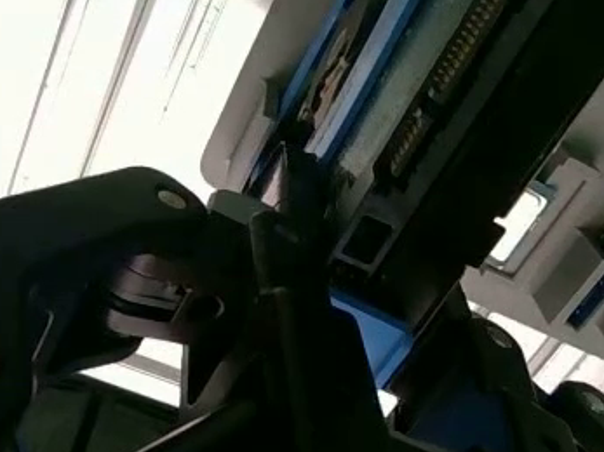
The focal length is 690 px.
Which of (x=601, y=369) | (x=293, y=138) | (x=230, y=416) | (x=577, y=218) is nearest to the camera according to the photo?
(x=230, y=416)

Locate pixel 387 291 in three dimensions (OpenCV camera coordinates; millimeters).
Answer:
(14, 11, 115)

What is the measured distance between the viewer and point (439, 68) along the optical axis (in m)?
0.107

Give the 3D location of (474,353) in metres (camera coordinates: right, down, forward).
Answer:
(0.029, 0.021, 0.113)

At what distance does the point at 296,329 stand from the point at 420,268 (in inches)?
1.24

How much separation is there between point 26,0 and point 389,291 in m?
0.193

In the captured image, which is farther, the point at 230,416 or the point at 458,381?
the point at 458,381

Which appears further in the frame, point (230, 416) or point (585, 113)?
point (585, 113)

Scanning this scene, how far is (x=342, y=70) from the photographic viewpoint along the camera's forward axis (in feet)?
0.543

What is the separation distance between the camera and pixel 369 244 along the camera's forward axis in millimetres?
113

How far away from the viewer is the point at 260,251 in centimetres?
10.8

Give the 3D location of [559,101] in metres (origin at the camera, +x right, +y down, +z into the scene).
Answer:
(0.037, -0.018, 0.098)

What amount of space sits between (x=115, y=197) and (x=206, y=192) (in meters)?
0.177

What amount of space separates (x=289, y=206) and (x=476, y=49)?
4.5 cm

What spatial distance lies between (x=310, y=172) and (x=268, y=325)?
57mm

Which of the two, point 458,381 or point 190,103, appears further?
point 190,103

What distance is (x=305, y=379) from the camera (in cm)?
8.1

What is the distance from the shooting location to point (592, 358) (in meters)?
0.320

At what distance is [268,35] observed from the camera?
24.6 centimetres

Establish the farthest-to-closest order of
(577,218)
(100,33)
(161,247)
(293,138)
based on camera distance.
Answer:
1. (577,218)
2. (100,33)
3. (293,138)
4. (161,247)

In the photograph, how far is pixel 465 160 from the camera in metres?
0.104

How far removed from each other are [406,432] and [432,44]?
66 millimetres

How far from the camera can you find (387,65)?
5.26 inches
